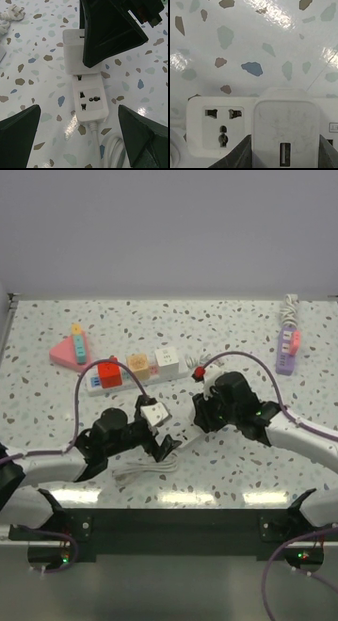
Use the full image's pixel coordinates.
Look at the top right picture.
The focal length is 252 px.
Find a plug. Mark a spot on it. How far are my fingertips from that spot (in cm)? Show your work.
Where the fingertips would meet: pixel (285, 140), depth ≈ 14.9 cm
Plug: pixel (285, 144), depth ≈ 11.8 cm
Forward = object depth - fingertip depth = 11.8 - 14.9 = -3.1 cm
Right of the fingertips ≈ 0.1 cm
Down from the fingertips ≈ -0.2 cm
Total distance = √(forward² + right² + down²) = √((-3.1)² + 0.1² + (-0.2)²) = 3.1 cm
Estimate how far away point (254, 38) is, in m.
0.217
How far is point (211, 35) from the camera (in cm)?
22.1
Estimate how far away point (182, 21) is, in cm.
22.4
